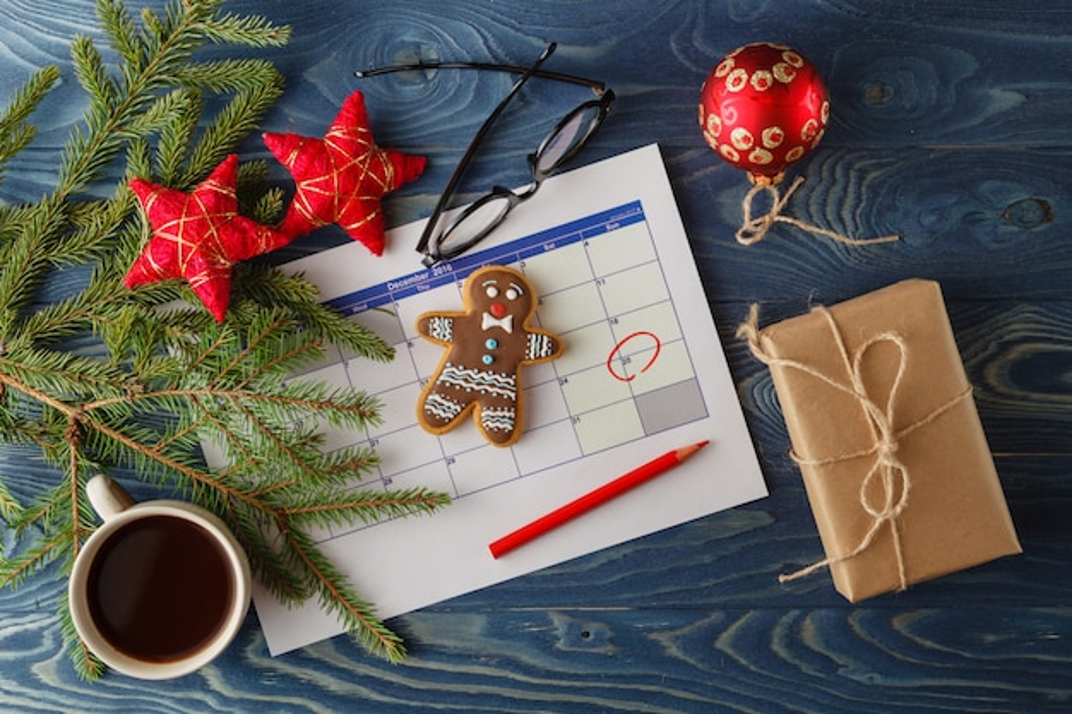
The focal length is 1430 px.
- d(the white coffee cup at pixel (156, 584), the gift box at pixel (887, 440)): 40 centimeters
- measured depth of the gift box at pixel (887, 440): 76 centimeters
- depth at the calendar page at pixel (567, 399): 81 centimeters
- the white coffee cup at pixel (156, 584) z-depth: 77 centimeters
